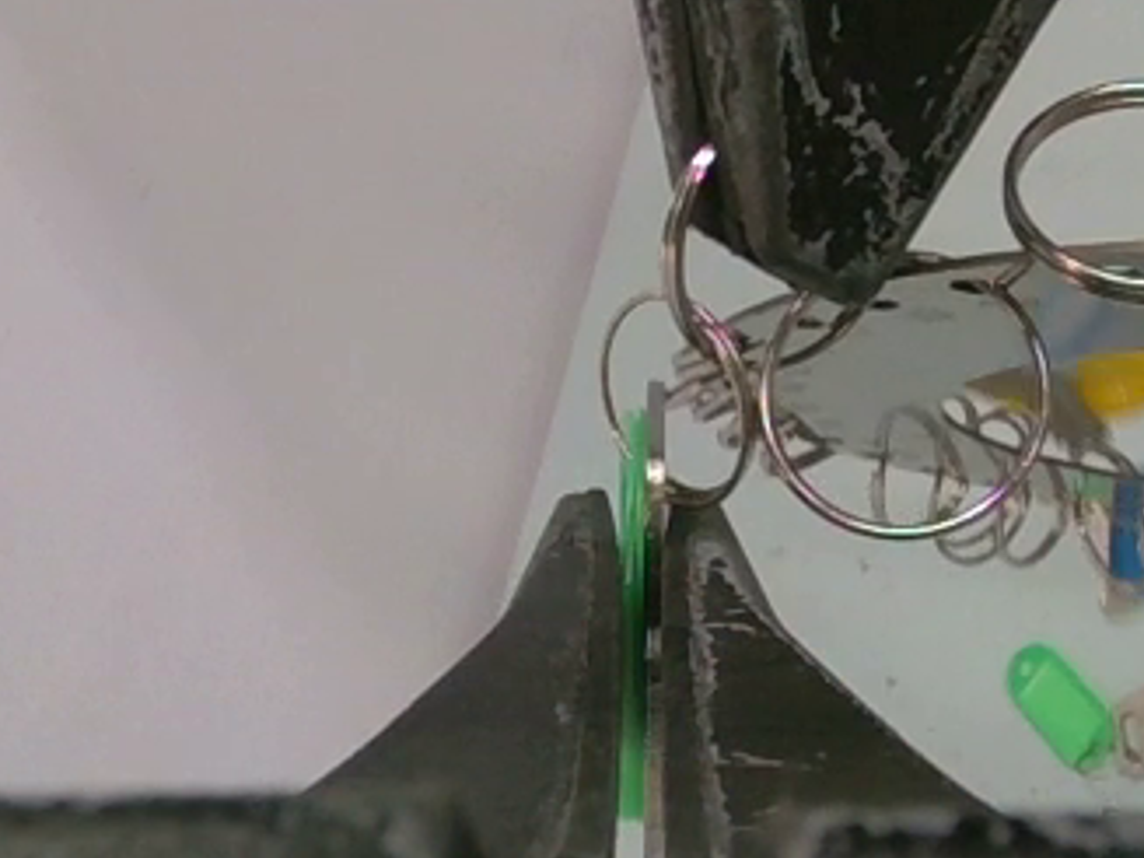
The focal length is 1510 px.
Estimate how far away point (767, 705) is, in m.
0.093
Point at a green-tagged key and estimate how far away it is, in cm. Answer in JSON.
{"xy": [1065, 709], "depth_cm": 47.2}
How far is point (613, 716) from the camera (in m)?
0.091
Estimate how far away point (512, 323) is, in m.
0.769
